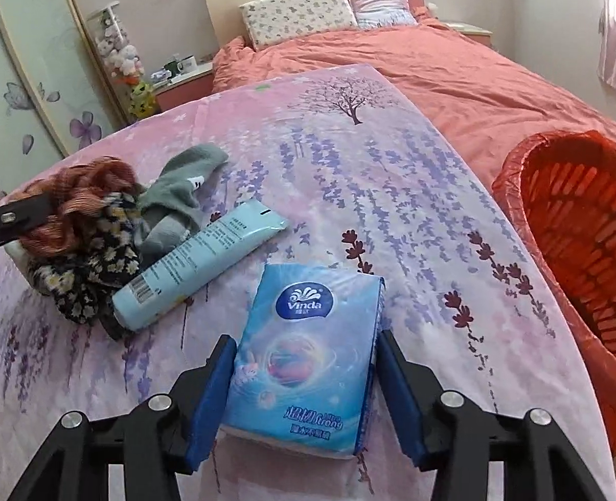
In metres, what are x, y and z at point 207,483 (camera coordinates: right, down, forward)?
(-0.040, 0.092, 0.095)

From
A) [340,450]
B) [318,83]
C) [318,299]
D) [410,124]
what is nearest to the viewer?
[340,450]

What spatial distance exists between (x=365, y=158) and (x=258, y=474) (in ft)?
0.650

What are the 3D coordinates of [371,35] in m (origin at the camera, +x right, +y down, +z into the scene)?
(0.359, -1.232, 1.468)

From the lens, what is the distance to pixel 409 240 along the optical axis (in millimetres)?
159

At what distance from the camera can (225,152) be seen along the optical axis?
0.254 m

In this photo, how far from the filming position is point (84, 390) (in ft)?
0.420

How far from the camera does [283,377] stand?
0.097 m

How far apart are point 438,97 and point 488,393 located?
3.158 feet

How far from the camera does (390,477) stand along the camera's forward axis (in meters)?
0.089

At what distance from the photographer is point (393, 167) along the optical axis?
20.1cm

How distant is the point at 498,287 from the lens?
131 mm

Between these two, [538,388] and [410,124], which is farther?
[410,124]

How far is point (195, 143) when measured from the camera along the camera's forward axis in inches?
11.06

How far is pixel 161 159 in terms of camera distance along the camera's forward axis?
27.4cm

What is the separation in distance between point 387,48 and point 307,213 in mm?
1514

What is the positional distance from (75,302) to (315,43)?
1770 millimetres

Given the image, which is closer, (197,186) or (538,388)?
(538,388)

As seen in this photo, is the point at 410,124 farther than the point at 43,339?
Yes

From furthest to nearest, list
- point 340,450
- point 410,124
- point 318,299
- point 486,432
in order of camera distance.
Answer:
1. point 410,124
2. point 318,299
3. point 340,450
4. point 486,432

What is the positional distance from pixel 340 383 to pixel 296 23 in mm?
2022

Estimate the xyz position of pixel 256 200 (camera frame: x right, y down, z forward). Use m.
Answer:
(-0.031, -0.031, 0.190)

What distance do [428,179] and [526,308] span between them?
102 millimetres
